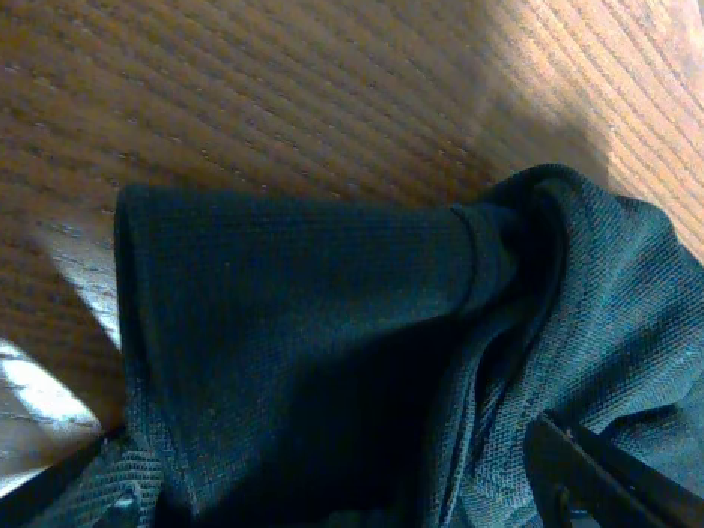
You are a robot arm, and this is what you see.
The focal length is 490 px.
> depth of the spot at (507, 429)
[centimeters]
Close to 10.2 centimeters.
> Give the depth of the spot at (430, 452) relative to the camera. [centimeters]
9.8 centimeters from the camera.
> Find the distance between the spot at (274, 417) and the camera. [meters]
The spot at (274, 417) sits about 0.092 meters away.
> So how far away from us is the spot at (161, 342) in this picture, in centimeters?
Its depth is about 7.7 centimeters.
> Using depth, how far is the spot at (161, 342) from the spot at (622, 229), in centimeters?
That's roughly 9.4 centimeters.
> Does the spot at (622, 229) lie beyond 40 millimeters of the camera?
yes
